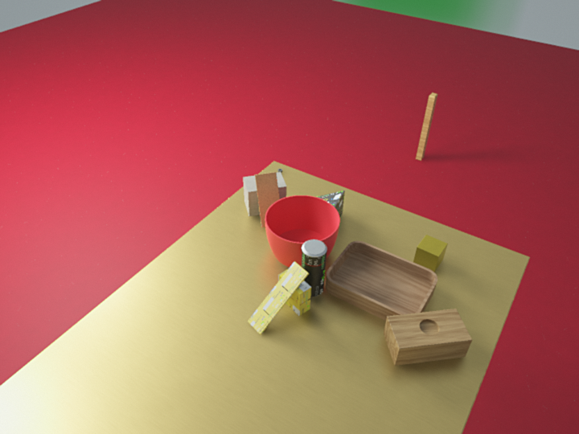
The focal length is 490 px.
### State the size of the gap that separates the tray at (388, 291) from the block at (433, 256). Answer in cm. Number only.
3.6

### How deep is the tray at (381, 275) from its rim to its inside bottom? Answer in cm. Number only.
3.4

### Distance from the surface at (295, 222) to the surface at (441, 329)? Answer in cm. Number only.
46.3

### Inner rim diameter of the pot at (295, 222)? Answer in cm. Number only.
17.3

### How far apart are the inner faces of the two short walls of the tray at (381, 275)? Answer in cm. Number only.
21.0

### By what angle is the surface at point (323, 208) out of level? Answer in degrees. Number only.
87

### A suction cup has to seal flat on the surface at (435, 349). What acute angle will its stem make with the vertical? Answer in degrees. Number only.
90

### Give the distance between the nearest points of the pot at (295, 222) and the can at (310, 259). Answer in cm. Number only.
2.0

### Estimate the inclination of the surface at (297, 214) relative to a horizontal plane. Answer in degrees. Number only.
80

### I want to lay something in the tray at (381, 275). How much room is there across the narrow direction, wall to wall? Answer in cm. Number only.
14.7

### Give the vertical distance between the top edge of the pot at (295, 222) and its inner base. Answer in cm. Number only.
9.8

